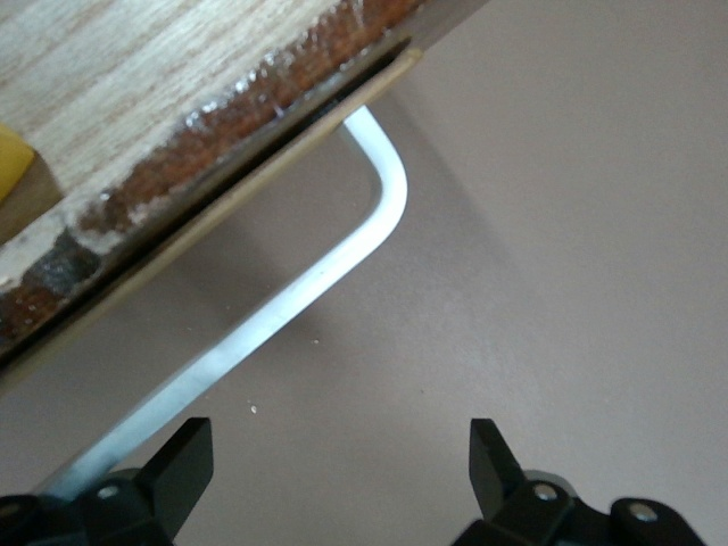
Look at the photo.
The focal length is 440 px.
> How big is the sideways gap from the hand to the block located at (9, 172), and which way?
14.0 centimetres to the left
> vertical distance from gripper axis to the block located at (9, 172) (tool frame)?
10.4 centimetres up
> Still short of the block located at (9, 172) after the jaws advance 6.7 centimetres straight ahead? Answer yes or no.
no
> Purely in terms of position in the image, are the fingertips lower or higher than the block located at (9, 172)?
lower
